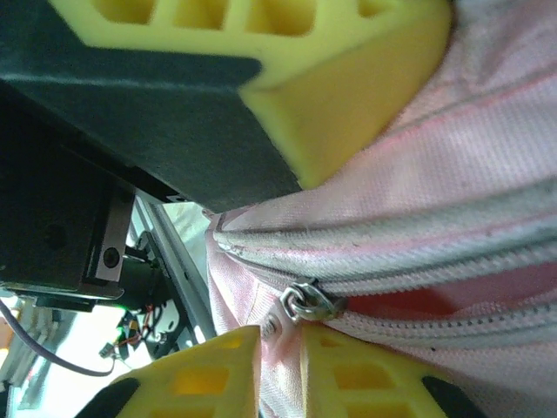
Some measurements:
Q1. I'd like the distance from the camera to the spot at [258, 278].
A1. 100 mm.

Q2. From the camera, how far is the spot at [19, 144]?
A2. 65 mm.

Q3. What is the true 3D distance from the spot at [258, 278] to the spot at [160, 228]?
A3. 420 mm.

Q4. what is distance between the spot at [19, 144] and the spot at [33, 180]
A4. 7 mm.

